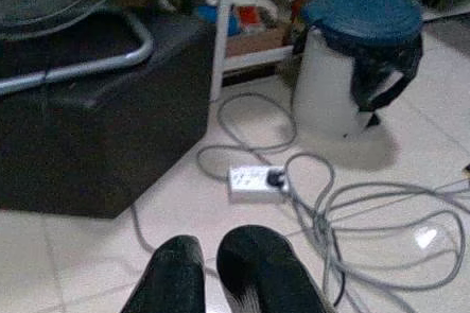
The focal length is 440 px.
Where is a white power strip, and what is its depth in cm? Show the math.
Position in the image: (257, 179)
Edge pixels: (228, 184), (288, 184)
Apparent size = 288 - 228 = 60 px
Physical size ≈ 13.8 cm
Distance = focal length · physical size / apparent size = 440 · 13.8 / 60 = 101.2 cm
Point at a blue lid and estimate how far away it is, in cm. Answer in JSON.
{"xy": [362, 15], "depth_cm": 96.6}
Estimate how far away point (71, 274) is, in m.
0.88
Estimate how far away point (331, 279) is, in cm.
89.2
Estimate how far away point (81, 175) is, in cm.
86.3
